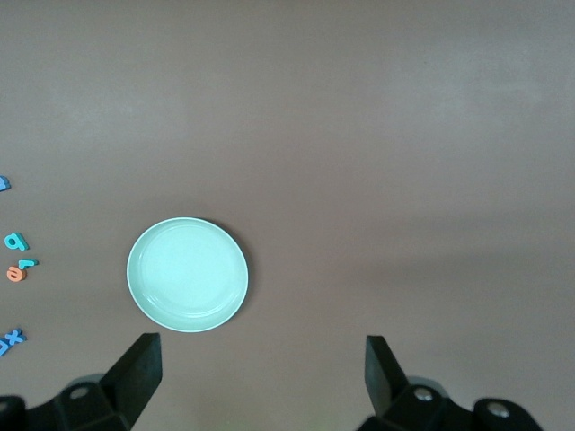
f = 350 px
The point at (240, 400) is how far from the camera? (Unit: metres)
0.642 metres
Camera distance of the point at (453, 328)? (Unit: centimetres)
62.3 centimetres
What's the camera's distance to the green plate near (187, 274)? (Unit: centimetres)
58.7 centimetres
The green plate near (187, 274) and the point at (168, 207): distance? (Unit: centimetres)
11.6 centimetres
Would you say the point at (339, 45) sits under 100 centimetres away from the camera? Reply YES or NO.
YES
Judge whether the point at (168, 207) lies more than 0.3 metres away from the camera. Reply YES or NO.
YES
